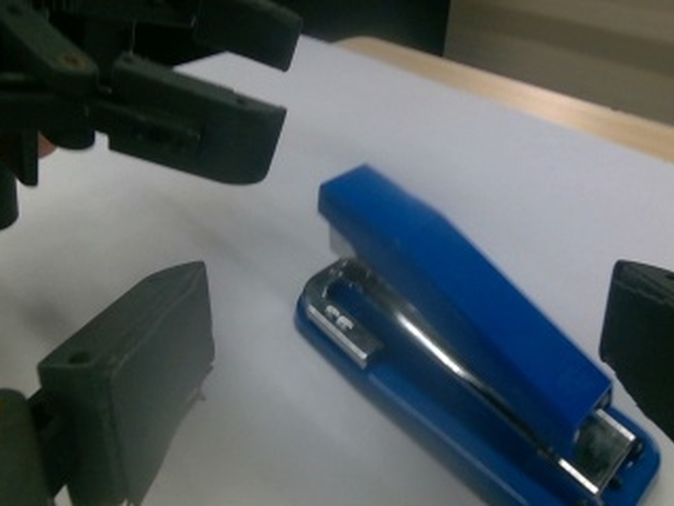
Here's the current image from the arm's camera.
- I'd like the distance from the camera to point (95, 450). A rough figure will do. Don't use digits.
- Six centimetres
- Estimate how far from the lens point (445, 199) is. A rough figure will do. Don't use digits.
- Twenty-five centimetres
- Can you tell how far point (519, 68) is from the camera? A rough figure will do. Don't use digits.
- One hundred thirty-eight centimetres
- Next: point (580, 294) or point (613, 182), which is closer to the camera?
- Point (580, 294)
